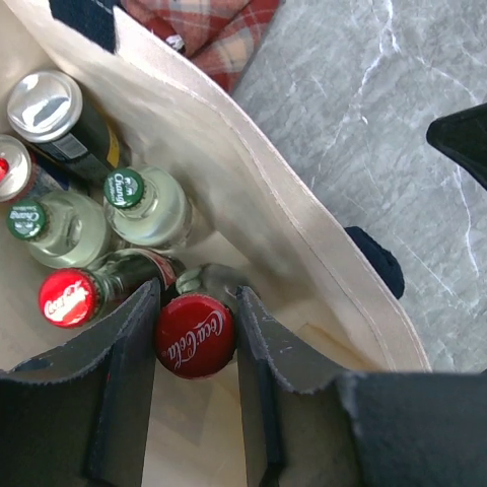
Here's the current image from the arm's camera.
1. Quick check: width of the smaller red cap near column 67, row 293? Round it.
Maybe 3 centimetres.
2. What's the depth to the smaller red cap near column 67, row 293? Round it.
Close to 18 centimetres.
